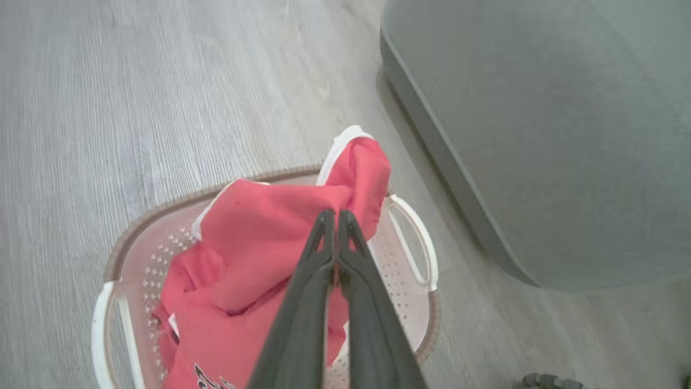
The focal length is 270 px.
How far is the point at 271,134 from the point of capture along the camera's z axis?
472 millimetres

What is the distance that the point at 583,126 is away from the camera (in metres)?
0.269

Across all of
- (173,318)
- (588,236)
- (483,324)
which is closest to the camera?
(173,318)

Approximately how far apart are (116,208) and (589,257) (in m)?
0.613

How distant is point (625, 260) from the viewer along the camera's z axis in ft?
0.904

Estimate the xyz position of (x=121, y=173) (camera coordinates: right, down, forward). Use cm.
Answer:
(-32.6, -1.7, 38.0)

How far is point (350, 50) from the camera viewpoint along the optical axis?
606 mm

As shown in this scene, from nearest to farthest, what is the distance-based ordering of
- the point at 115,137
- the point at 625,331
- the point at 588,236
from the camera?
the point at 588,236 < the point at 115,137 < the point at 625,331

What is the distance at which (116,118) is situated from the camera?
40.6 centimetres

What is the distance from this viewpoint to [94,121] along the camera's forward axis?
39.4 cm

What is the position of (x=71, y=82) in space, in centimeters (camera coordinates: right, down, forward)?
(-44.0, -16.5, 40.4)

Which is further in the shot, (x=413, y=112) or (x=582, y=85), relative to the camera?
(x=413, y=112)

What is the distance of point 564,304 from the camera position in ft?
1.684

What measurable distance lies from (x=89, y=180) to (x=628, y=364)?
103.9 centimetres

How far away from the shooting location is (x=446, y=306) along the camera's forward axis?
446 millimetres

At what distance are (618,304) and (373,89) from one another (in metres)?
0.728

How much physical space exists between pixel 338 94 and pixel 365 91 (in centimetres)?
6.3

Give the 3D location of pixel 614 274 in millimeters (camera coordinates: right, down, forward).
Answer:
(316, 104, 293)

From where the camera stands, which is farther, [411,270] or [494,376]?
[494,376]

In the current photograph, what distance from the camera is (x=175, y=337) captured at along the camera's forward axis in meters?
0.244

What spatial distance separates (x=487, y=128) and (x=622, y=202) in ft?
0.538

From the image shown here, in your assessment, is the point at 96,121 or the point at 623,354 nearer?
the point at 96,121

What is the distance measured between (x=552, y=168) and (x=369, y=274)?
1.075 feet
